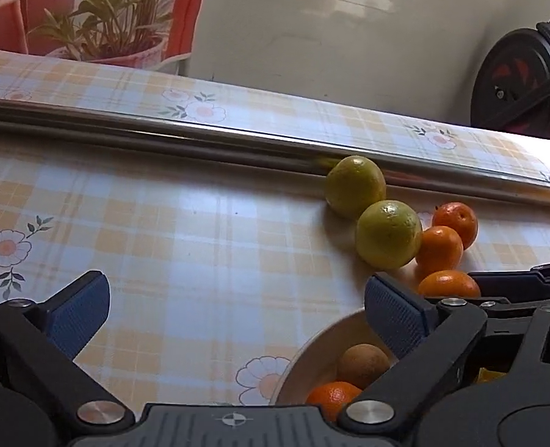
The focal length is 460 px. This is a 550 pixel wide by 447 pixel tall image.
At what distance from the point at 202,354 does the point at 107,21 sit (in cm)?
91.2

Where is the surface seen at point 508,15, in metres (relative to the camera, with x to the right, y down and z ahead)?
(0.860, -0.711, 1.362)

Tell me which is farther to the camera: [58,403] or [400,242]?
[400,242]

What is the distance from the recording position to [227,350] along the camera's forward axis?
245mm

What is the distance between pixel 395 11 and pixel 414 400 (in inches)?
60.30

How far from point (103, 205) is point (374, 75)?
4.598 feet

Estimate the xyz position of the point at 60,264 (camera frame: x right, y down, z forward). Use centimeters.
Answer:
(-12.8, 2.7, 25.4)

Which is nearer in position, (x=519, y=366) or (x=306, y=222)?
(x=519, y=366)

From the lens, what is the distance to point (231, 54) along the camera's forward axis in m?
1.414

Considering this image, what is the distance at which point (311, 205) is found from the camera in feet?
1.165

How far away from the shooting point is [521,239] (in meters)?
0.390

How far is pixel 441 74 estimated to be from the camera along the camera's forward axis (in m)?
1.525

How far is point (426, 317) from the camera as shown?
103 millimetres

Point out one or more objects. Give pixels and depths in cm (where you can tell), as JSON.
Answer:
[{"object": "bowl", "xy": [304, 362], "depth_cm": 22.1}, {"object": "kiwi", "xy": [364, 363], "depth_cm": 23.0}, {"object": "checked tabletop", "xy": [121, 221], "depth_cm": 29.3}, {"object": "orange", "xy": [331, 396]}]

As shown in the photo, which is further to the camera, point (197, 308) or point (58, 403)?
point (197, 308)

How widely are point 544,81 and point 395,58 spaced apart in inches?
21.70

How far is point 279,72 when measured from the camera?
1.479 metres

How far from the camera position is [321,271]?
12.11 inches
